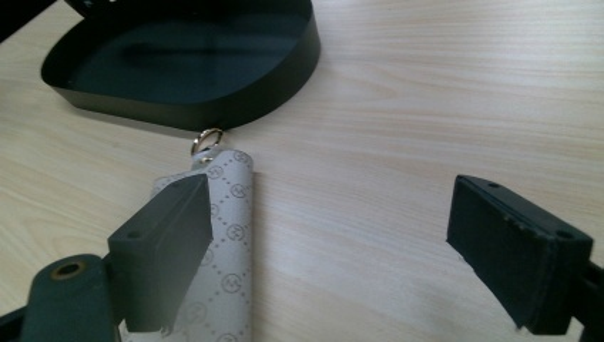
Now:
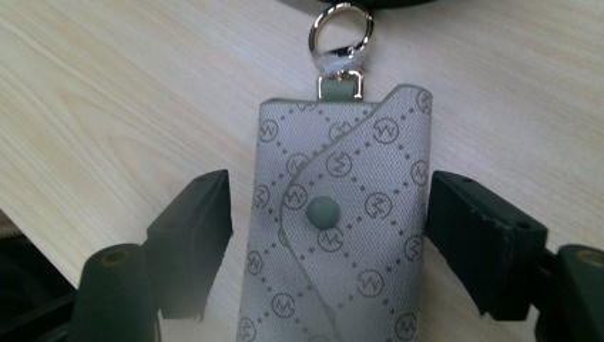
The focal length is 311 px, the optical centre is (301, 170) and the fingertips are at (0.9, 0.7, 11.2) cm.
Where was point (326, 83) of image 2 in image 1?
[195, 164]
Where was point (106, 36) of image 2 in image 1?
[67, 178]
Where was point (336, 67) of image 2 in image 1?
[201, 156]
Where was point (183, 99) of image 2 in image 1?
[112, 202]
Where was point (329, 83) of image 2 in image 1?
[197, 164]
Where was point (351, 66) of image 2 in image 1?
[209, 154]
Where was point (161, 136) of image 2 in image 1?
[93, 228]
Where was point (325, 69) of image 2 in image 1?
[194, 158]
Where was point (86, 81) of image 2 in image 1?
[46, 208]
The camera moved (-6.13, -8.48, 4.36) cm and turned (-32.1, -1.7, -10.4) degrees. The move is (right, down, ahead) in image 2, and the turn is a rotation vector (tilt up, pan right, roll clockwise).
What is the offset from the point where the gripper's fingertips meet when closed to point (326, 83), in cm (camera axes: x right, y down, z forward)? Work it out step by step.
In image 1: (195, 164)
Lens distortion: small
With the camera's turn undone = (195, 164) rotated by (32.1, 1.7, 10.4) degrees = (206, -56)
Disparity in y = -56 - 83 = -139 px
Pixels from centre = -56 - 170 = -226 px
Depth = (focal length × move down - pixels from centre × move ahead) / disparity = (311 × (-8.48) - (-226) × 4.36) / (-139) = (-2637.28 - (-985.36)) / (-139) = -1651.92 / (-139) = 11.9 cm
Right of the camera = (x - centre x) × depth / focal length = (326 - 301) × 11.9 / 311 = 1.0 cm
Down from the camera = (y - centre y) × depth / focal length = (83 - 170) × 11.9 / 311 = -3.3 cm
From the fingertips = (right, down, depth) - fingertips = (1.0, -3.3, 11.9) - (0.9, 0.7, 11.2) = (0.1, -4.0, 0.7) cm
If I closed now, would that point be between the fingertips? no
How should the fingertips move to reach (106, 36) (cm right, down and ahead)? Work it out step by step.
In image 1: (67, 178)
Lens distortion: small
With the camera's turn undone = (67, 178) rotated by (32.1, 1.7, 10.4) degrees = (55, -65)
Disparity in y = -65 - 36 = -101 px
Pixels from centre = -65 - 170 = -235 px
Depth = (focal length × move down - pixels from centre × move ahead) / disparity = (311 × (-8.48) - (-235) × 4.36) / (-101) = (-2637.28 - (-1024.6)) / (-101) = -1612.68 / (-101) = 16.0 cm
Right of the camera ≈ -10.2 cm
Down from the camera ≈ -7.0 cm
From the fingertips = (right, down, depth) - fingertips = (-10.2, -7.0, 16.0) - (0.9, 0.7, 11.2) = (-11.1, -7.7, 4.8) cm
If I closed now, would that point be between the fingertips? no
